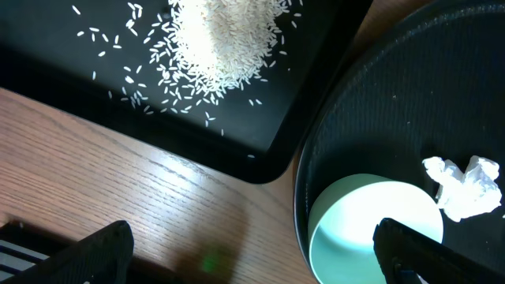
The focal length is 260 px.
[request] which direction should the robot hand go, and how much, to face the rectangular black tray located at [50, 60] straight on
Measure in millimeters.
[reply] 167 left, 41 up
[request] Along the direction of approach, how far does the rectangular black tray located at [50, 60] lie ahead of the tips, in millimeters?
[reply] 145
